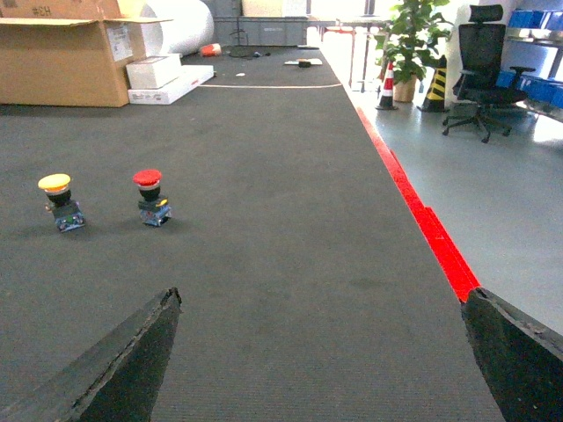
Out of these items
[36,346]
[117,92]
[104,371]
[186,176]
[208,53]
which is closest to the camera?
[104,371]

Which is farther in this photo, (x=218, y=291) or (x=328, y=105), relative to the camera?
(x=328, y=105)

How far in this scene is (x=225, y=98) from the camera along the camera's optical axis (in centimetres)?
124.4

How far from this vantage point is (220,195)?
2.059ft

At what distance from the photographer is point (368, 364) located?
333 millimetres

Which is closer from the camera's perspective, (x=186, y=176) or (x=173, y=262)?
(x=173, y=262)

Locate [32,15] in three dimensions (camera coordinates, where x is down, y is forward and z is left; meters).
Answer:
(-0.602, 1.044, 0.755)

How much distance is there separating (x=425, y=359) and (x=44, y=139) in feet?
3.226

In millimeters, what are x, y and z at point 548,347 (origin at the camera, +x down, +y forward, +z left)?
(28, 76, -56)

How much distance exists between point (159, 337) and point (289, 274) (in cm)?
35.8

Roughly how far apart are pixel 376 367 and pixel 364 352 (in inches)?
0.75

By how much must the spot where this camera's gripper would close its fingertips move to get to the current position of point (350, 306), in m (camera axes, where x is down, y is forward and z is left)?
(0.076, 0.295, -0.061)

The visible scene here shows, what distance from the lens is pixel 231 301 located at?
15.71 inches

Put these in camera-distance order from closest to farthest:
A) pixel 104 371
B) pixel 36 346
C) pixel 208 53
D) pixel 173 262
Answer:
pixel 104 371
pixel 36 346
pixel 173 262
pixel 208 53

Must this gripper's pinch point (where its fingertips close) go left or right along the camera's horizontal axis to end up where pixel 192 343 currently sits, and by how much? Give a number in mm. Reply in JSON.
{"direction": "left", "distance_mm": 104}

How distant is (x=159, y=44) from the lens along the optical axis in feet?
5.533

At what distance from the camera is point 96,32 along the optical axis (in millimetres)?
1022

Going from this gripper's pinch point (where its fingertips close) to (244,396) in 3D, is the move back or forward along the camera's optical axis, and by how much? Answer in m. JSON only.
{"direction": "forward", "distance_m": 0.205}

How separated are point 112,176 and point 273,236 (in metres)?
0.389

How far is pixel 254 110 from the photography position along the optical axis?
1114 mm

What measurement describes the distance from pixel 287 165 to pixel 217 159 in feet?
0.512

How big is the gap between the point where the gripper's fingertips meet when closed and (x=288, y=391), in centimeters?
24.6

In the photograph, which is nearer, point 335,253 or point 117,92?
point 335,253

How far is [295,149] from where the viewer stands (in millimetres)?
838

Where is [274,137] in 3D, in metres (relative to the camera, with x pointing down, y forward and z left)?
(-0.208, 0.905, 0.036)

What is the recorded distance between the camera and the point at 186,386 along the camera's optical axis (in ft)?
1.027

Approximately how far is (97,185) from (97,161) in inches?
5.31
